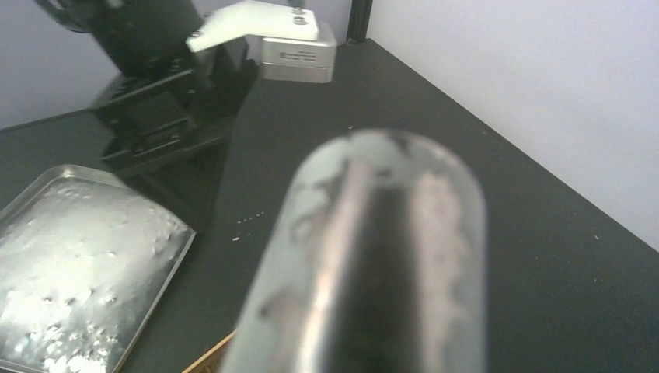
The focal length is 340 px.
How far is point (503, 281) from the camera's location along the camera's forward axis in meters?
0.338

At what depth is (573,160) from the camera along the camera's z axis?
0.442 meters

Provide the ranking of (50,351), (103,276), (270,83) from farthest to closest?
(270,83), (103,276), (50,351)

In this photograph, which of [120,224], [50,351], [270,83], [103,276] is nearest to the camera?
[50,351]

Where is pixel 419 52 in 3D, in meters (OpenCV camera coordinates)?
(0.164, -0.237, 0.589)

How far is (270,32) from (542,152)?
17.64 inches

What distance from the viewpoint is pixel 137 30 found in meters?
0.162

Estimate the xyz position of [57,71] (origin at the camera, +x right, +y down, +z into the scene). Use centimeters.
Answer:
(-35.5, -15.4, 44.0)

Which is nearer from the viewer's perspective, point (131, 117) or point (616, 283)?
point (131, 117)

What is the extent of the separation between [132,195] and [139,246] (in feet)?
0.221

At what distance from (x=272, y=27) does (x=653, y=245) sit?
19.82 inches

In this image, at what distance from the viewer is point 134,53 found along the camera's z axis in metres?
0.168

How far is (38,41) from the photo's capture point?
0.411 metres

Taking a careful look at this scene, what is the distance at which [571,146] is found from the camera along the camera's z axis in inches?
17.26

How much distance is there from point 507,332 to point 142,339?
31.9 centimetres

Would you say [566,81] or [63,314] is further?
[566,81]

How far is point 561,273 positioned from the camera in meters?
0.351

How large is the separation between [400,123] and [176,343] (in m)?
0.385

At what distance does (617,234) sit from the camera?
395mm

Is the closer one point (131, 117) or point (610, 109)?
point (131, 117)

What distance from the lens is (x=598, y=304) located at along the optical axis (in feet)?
1.091

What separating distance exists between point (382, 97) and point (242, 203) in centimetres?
28.9

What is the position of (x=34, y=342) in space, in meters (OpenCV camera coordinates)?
(-0.227, 0.121, 0.260)
